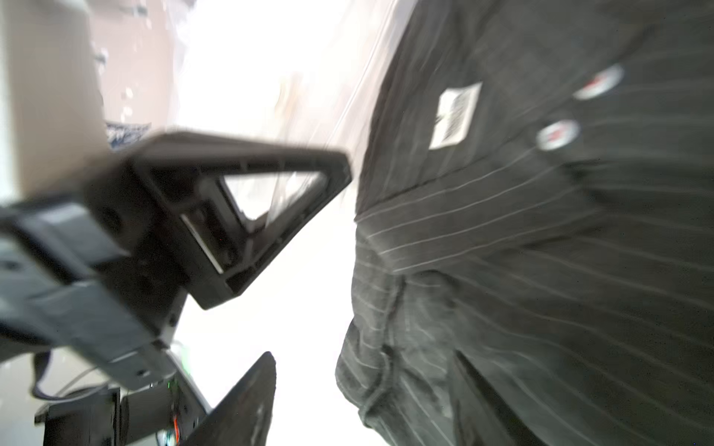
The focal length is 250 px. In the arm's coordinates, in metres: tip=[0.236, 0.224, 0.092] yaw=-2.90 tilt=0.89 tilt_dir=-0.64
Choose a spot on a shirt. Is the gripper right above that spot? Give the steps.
Shirt: at (534, 277)
Going straight down, the gripper lands at: (426, 332)
Gap right in the image ≈ 0.055 m
Gap up in the image ≈ 0.030 m
Image right, in the arm's axes = (cos(yaw), sin(yaw)) = (cos(-2.90), sin(-2.90)) = (-0.971, -0.239)
Image up, in the arm's axes = (-sin(yaw), cos(yaw)) = (0.239, -0.971)
Move = gap right × image right + gap up × image up = 0.055 × (-0.971, -0.239) + 0.030 × (0.239, -0.971) = (-0.046, -0.042) m
Goal = tip + move = (0.236, 0.224) + (-0.046, -0.042) = (0.190, 0.182) m
Length of the move = √((-0.046)² + (-0.042)²) = 0.062 m
Lined up (within 0.02 m)? 0.062 ≥ 0.02, so no
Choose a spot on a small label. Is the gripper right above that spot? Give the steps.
Small label: at (457, 99)
Going straight down, the gripper lands at: (426, 332)
Gap right in the image ≈ 0.028 m
Gap up in the image ≈ 0.122 m
Image right, in the arm's axes = (cos(yaw), sin(yaw)) = (cos(-2.90), sin(-2.90)) = (-0.971, -0.239)
Image up, in the arm's axes = (-sin(yaw), cos(yaw)) = (0.239, -0.971)
Move = gap right × image right + gap up × image up = 0.028 × (-0.971, -0.239) + 0.122 × (0.239, -0.971) = (0.002, -0.125) m
Goal = tip + move = (0.236, 0.224) + (0.002, -0.125) = (0.238, 0.099) m
Length of the move = √(0.002² + (-0.125)²) = 0.125 m
Lined up (within 0.02 m)? 0.125 ≥ 0.02, so no
